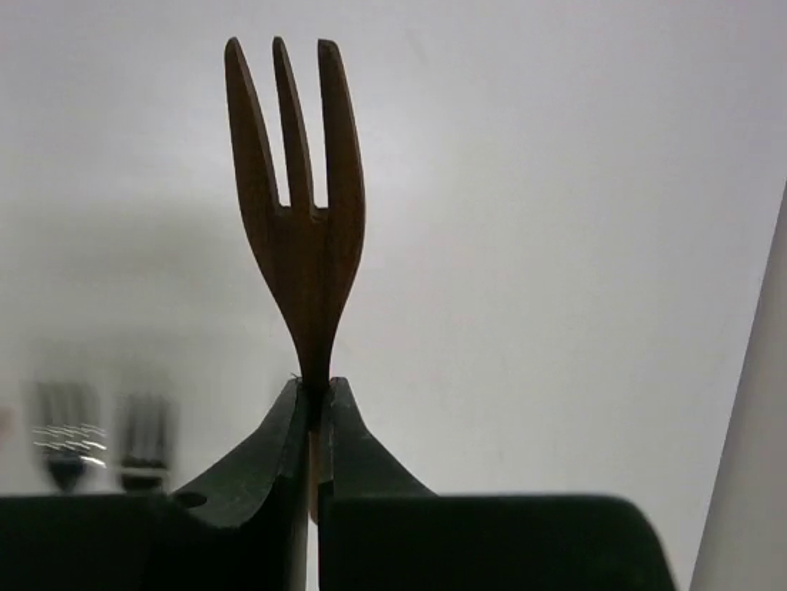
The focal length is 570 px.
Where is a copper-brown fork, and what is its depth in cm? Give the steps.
Location: (298, 207)
Edges: (243, 219), (363, 206)
Size in the image = sqrt((363 - 243)**2 + (219 - 206)**2) = 121 px
Actual size ~ 2.7 cm
Depth = focal length * actual size / size in the image = 570 * 2.7 / 121 = 12.7 cm
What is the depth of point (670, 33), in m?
0.331
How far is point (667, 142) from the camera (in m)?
0.343
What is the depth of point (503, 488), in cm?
35.0
